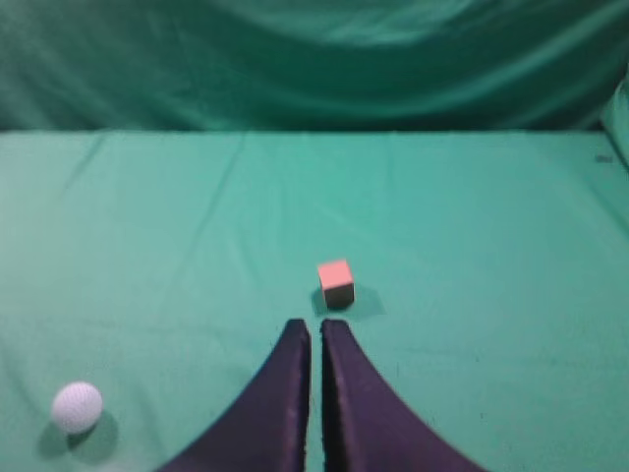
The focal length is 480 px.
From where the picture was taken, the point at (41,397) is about 44 centimeters away.
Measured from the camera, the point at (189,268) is 53 centimeters away.
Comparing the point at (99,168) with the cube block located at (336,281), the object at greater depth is the point at (99,168).
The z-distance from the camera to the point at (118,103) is 72 centimeters.
